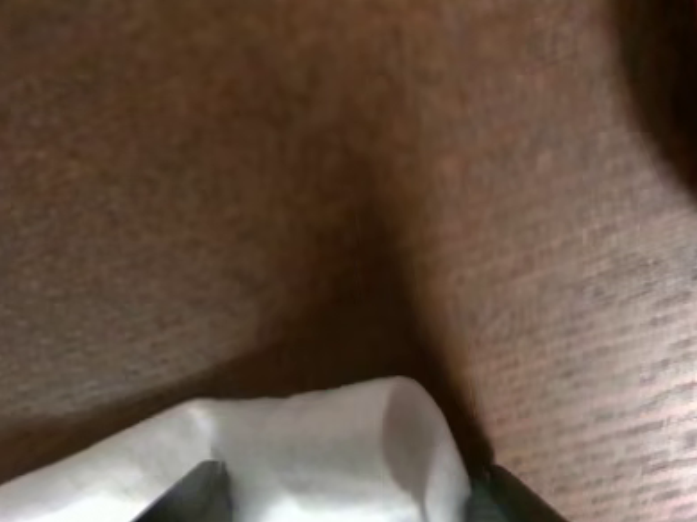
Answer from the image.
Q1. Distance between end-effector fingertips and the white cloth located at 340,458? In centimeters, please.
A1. Roughly 1.1 centimeters.

